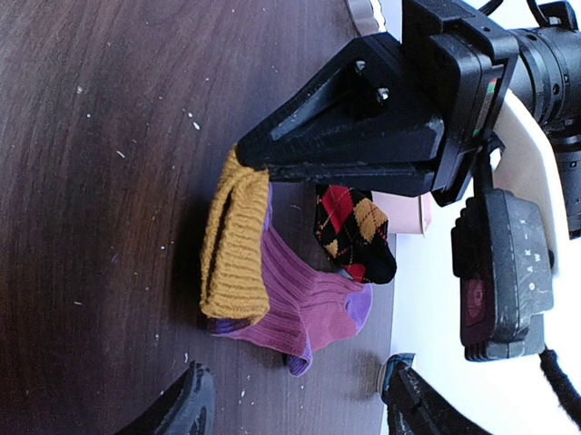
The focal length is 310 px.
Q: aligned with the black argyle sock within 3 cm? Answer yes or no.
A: no
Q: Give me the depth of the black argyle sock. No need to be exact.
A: 27 cm
